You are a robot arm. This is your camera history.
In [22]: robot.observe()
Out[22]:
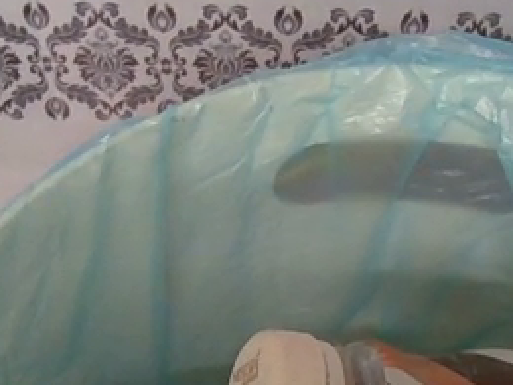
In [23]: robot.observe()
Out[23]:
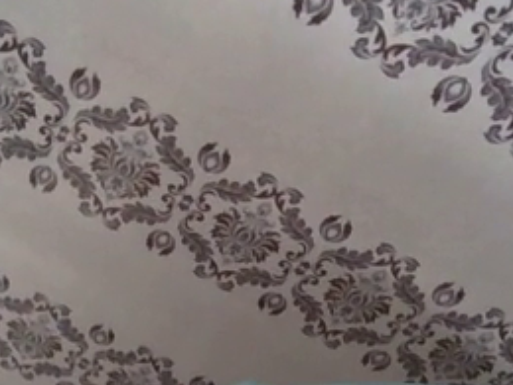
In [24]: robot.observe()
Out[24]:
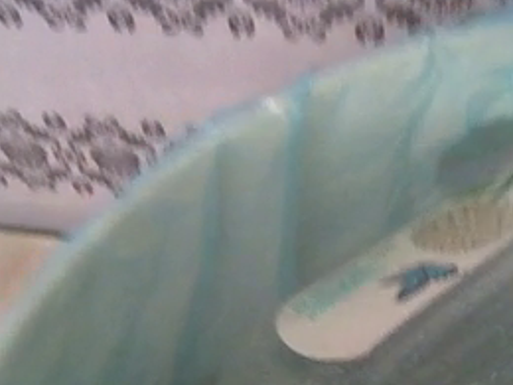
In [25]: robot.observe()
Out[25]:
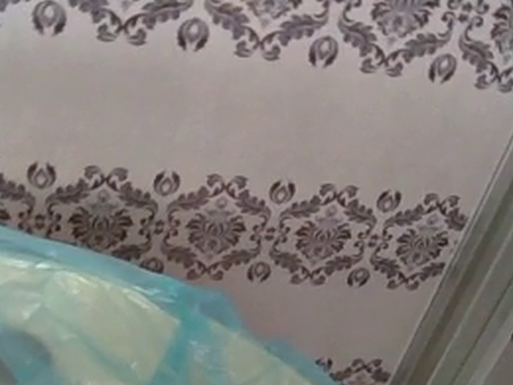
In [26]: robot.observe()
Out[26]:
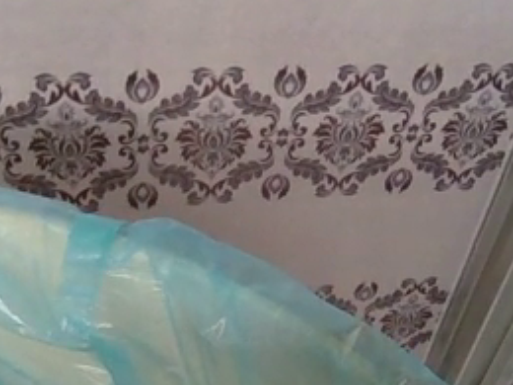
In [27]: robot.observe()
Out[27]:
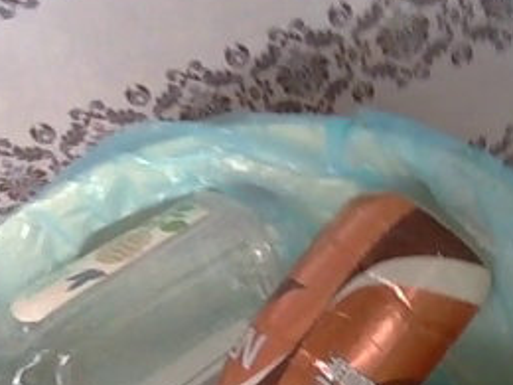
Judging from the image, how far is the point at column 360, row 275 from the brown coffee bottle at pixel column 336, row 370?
about 0.031 metres
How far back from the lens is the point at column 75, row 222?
about 0.304 metres
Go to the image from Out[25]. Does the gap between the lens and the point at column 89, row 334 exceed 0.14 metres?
yes
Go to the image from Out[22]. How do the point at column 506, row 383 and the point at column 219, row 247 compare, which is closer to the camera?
the point at column 506, row 383
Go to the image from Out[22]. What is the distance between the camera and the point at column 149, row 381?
about 0.275 metres
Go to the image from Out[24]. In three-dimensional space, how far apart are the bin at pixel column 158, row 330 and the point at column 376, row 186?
about 0.064 metres
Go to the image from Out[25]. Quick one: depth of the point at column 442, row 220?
about 0.433 metres
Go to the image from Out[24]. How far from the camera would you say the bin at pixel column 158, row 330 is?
about 0.165 metres
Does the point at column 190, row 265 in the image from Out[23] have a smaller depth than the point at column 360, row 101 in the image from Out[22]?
no
